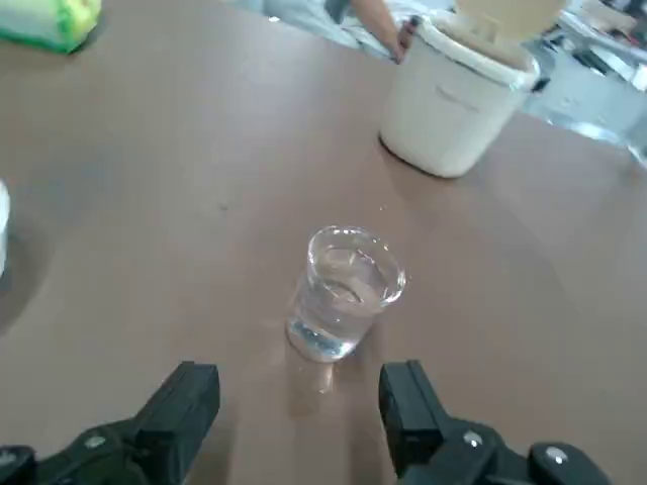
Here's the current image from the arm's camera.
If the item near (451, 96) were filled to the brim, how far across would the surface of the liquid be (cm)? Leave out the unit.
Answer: 12
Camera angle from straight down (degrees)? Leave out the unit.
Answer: 47
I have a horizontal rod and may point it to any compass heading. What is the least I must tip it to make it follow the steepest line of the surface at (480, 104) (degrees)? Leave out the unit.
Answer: 86
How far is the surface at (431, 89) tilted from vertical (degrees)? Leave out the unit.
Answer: 4
